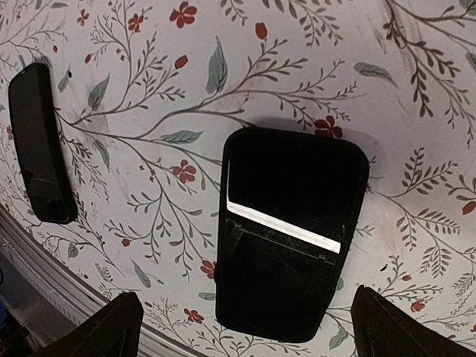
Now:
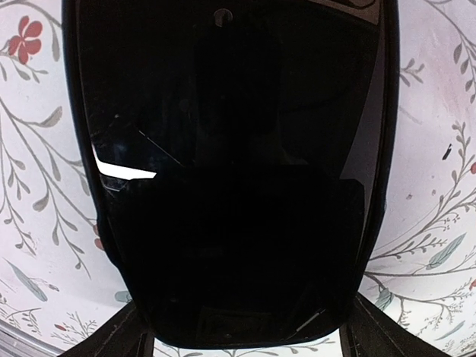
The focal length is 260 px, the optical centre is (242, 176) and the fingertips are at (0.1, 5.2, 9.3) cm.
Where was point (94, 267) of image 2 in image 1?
[194, 278]
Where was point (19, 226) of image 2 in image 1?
[154, 248]
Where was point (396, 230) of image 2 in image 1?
[349, 298]
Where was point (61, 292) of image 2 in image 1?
[164, 285]
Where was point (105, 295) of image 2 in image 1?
[192, 292]
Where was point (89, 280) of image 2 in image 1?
[187, 283]
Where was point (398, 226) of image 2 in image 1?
[351, 296]
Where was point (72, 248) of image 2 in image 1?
[185, 266]
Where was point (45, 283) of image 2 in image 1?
[155, 278]
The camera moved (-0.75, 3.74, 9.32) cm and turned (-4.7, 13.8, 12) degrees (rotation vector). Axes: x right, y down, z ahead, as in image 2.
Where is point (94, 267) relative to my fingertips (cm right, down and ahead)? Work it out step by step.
In image 1: (194, 278)
Lens distortion: too large to triangulate
Depth by eye ≈ 8.5 cm
Right of the camera ≈ -5.7 cm
Down from the camera ≈ 3.5 cm
Offset = (right, down, depth) − fingertips = (-5.7, 3.5, 8.5) − (0.1, 5.2, 9.3) = (-5.8, -1.7, -0.8) cm
Is that point where the fingertips would close? no
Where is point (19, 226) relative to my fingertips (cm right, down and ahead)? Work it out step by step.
In image 1: (154, 248)
Lens distortion: too large to triangulate
Depth by eye ≈ 7.8 cm
Right of the camera ≈ -9.2 cm
Down from the camera ≈ 2.1 cm
Offset = (right, down, depth) − fingertips = (-9.2, 2.1, 7.8) − (0.1, 5.2, 9.3) = (-9.3, -3.1, -1.5) cm
Is that point where the fingertips would close? no
